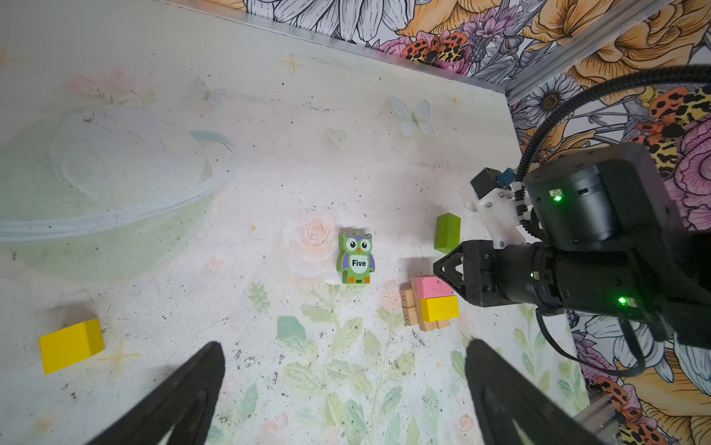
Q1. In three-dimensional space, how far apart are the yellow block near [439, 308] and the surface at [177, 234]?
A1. ~36.2 centimeters

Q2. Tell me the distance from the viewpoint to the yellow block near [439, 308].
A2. ~36.9 centimeters

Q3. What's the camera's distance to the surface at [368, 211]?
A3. ~41.3 centimeters

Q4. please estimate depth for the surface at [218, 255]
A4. ~30.9 centimeters

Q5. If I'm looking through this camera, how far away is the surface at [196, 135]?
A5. ~33.2 centimeters

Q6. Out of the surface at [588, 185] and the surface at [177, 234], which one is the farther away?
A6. the surface at [177, 234]

